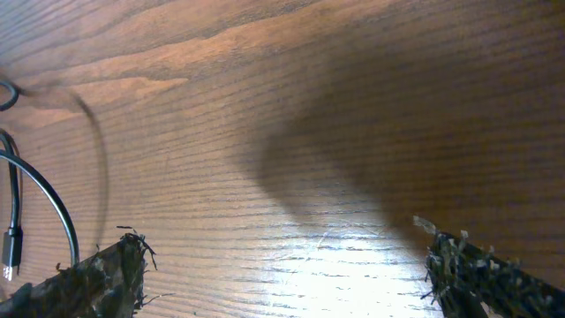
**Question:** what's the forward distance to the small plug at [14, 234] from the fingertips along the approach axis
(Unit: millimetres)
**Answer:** ~116 mm

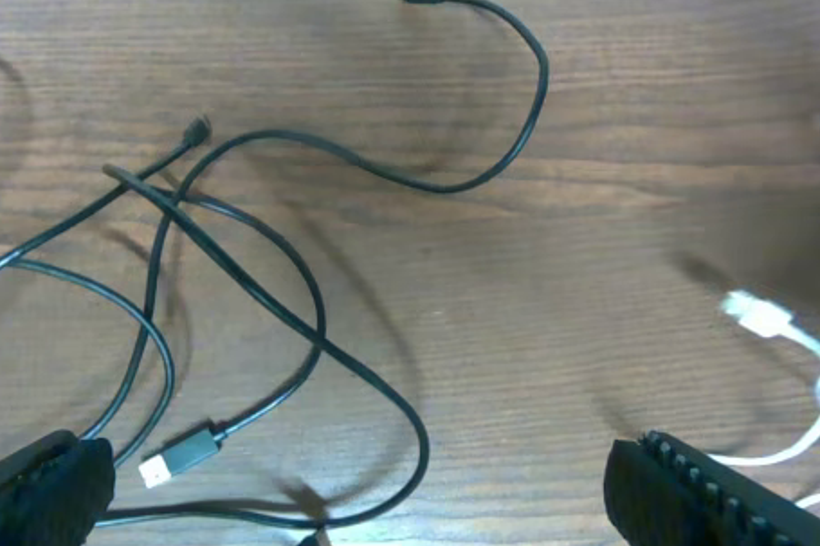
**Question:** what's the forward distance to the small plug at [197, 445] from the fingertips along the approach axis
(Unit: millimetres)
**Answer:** ~154 mm

